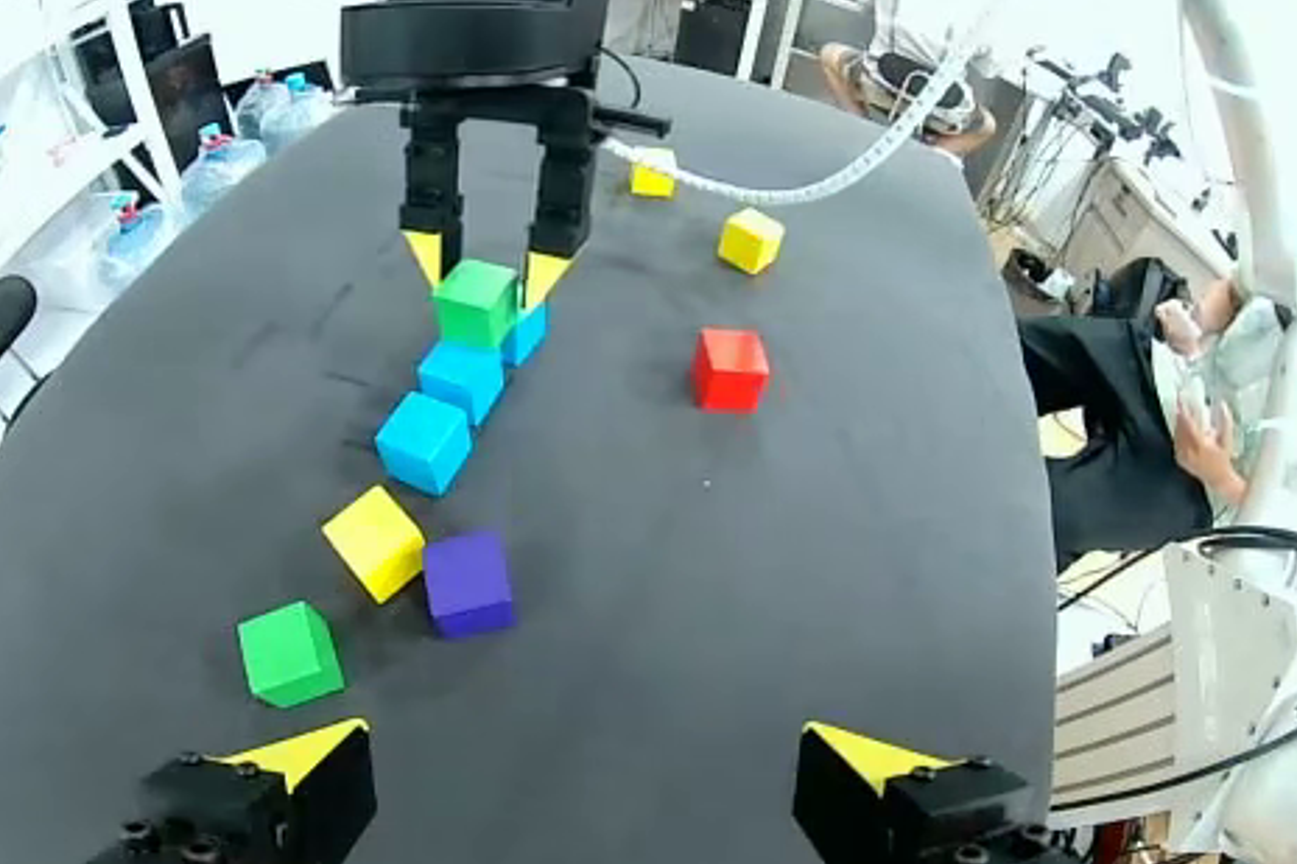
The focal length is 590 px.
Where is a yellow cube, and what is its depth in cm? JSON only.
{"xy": [378, 543], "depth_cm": 21.9}
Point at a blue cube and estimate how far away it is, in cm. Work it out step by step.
Position in the image: (423, 440)
Edges: (403, 482), (442, 404)
Apparent span = √((442 - 403)² + (482 - 404)²) = 87 px
Physical span ≈ 3.8 cm
Depth = focal length × physical span / apparent span = 590 × 3.8 / 87 = 25.8 cm
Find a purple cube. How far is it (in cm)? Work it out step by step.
Position in the image: (465, 566)
Edges: (460, 538), (475, 632)
Apparent span = √((475 - 460)² + (632 - 538)²) = 95 px
Physical span ≈ 3.6 cm
Depth = focal length × physical span / apparent span = 590 × 3.6 / 95 = 22.4 cm
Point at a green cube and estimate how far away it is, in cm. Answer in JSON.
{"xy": [286, 644], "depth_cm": 19.7}
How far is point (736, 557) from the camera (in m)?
0.257
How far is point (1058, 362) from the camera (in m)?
0.772
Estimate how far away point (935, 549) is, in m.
0.265
